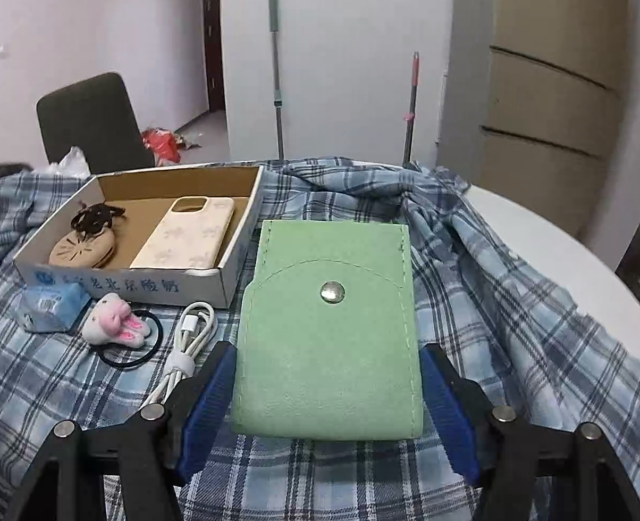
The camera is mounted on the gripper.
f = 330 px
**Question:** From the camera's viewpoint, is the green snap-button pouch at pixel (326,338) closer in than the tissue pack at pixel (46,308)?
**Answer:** Yep

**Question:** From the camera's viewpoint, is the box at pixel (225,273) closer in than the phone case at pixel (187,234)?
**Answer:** Yep

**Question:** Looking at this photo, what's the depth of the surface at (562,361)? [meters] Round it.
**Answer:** 0.20 m

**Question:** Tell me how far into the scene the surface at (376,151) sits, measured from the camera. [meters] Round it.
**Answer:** 1.38 m

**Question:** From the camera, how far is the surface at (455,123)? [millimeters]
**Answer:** 1061 mm

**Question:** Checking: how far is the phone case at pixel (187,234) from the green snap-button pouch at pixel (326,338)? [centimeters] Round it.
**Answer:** 21 cm

